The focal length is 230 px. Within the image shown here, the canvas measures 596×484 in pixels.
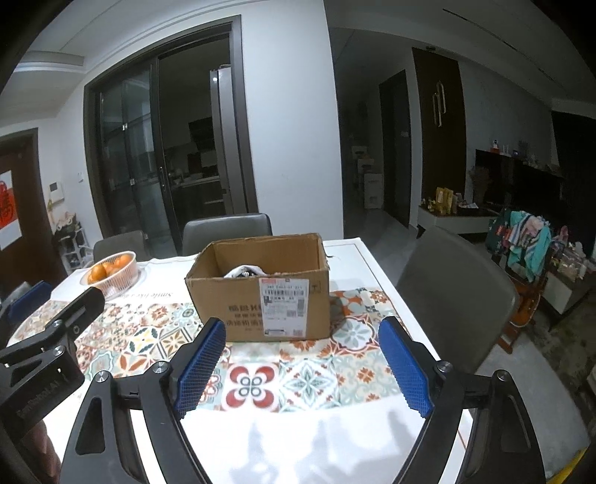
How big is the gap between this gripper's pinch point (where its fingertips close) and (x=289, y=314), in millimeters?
250

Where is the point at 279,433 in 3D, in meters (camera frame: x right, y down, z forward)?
(-0.029, 0.242, 0.246)

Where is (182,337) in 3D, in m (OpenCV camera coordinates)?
(-0.254, 0.173, 0.423)

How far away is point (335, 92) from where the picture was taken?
1.225m

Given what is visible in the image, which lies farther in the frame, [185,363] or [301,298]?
[301,298]

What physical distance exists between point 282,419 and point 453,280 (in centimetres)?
42.2

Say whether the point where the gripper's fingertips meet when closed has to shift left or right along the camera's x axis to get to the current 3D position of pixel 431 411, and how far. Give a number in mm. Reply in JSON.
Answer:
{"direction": "right", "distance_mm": 40}

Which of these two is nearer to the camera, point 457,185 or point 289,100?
point 289,100

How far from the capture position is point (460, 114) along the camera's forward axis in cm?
181.6

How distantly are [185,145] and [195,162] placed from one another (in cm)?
36.4

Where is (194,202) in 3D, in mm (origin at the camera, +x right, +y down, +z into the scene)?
(-1749, -886, 3399)

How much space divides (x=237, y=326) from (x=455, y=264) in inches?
18.20

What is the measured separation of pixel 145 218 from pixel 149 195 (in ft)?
0.726

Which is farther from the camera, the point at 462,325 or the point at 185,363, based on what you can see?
the point at 462,325

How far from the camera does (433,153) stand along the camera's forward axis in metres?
2.066

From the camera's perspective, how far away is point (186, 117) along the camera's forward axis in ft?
9.551

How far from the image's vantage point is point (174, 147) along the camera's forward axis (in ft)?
10.292

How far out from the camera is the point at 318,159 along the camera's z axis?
1.437 m

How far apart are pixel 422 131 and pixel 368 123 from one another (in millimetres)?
1618

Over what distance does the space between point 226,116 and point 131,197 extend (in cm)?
107.4

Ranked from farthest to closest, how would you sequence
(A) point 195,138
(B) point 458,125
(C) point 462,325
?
1. (A) point 195,138
2. (B) point 458,125
3. (C) point 462,325

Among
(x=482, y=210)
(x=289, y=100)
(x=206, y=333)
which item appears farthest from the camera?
(x=482, y=210)

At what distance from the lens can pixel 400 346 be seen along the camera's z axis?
0.283 ft

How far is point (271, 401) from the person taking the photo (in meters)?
0.295

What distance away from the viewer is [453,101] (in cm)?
175.2

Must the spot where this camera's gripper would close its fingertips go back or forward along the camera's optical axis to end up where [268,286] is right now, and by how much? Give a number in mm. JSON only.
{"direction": "forward", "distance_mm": 215}

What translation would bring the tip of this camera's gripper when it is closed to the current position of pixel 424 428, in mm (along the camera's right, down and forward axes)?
(35, 14, -84)
